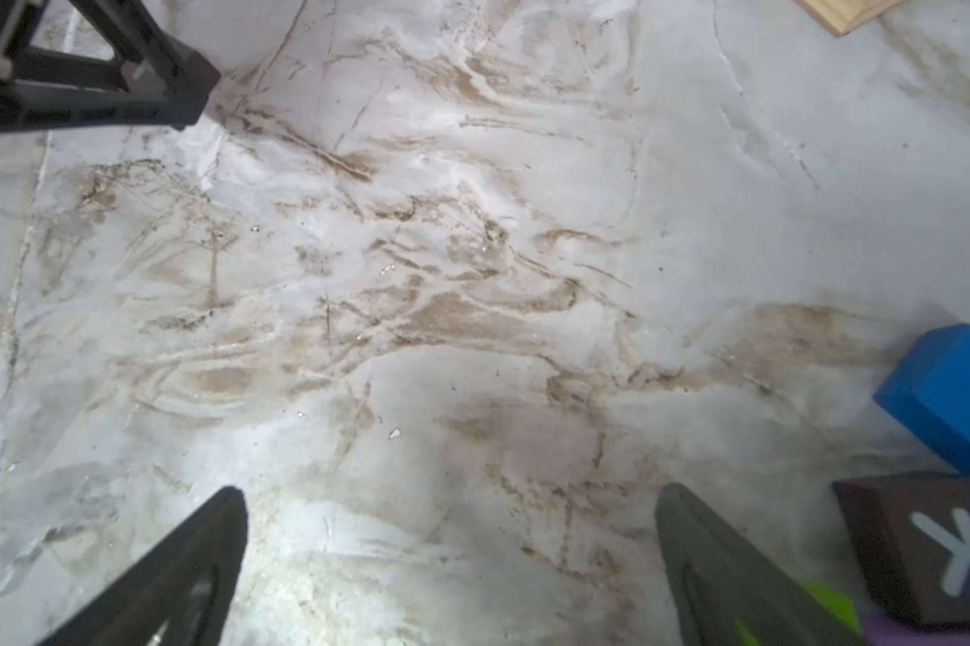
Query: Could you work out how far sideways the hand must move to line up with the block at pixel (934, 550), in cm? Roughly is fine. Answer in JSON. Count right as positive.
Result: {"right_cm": 13}
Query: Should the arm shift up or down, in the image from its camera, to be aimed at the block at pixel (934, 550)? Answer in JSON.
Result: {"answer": "down"}
